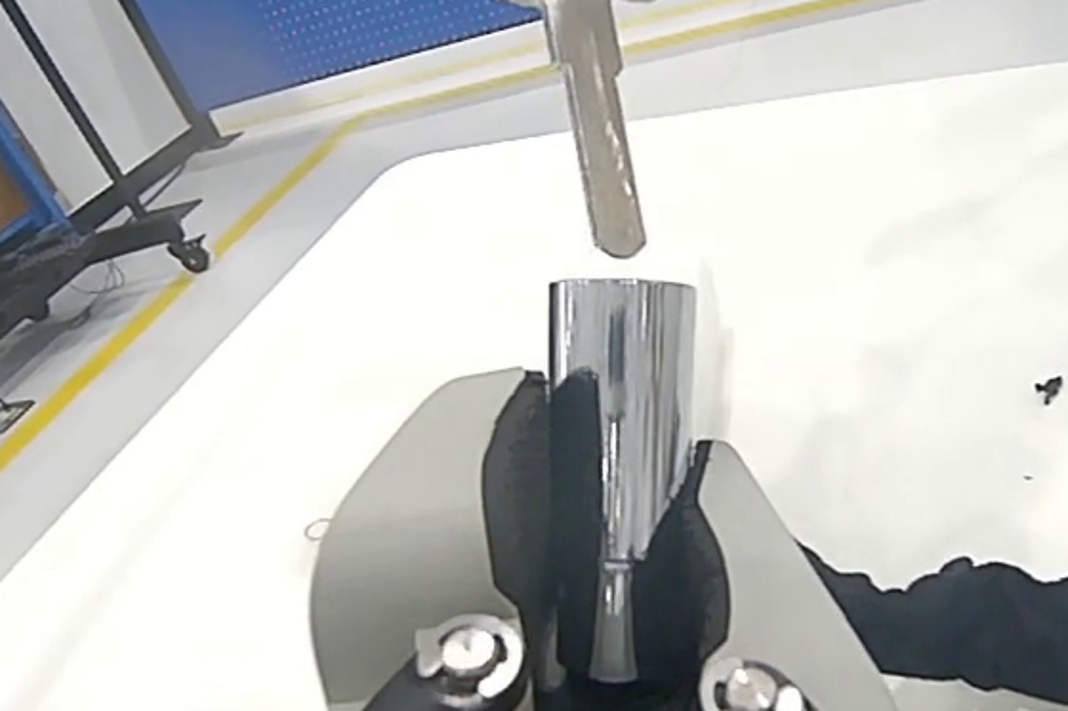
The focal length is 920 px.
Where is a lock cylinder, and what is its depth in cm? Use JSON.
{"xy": [616, 342], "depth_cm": 11.9}
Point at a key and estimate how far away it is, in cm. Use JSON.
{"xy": [597, 98], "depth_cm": 13.1}
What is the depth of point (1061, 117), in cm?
47.8
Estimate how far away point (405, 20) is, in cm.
306.9
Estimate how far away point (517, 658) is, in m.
0.092
